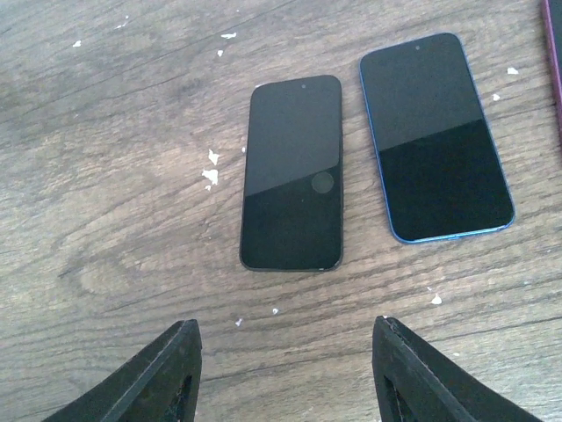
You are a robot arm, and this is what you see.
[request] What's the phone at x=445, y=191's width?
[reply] Around 70 millimetres, I'd say.
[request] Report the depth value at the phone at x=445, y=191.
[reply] Approximately 214 millimetres.
